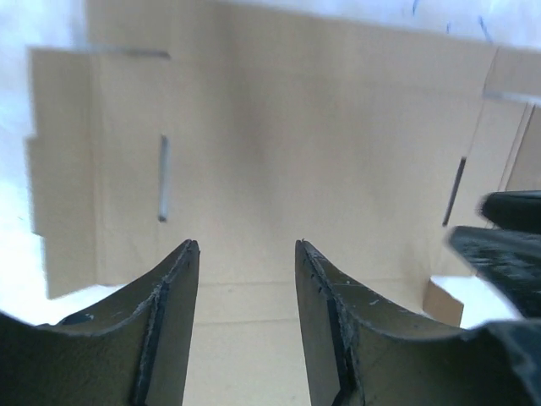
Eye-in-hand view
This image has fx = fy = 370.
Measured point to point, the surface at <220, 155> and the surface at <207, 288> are 9 cm apart.
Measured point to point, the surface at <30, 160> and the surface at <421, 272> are 26 cm apart.
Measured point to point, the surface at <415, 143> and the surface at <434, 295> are 12 cm apart.
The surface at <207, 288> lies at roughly 23 cm from the camera.
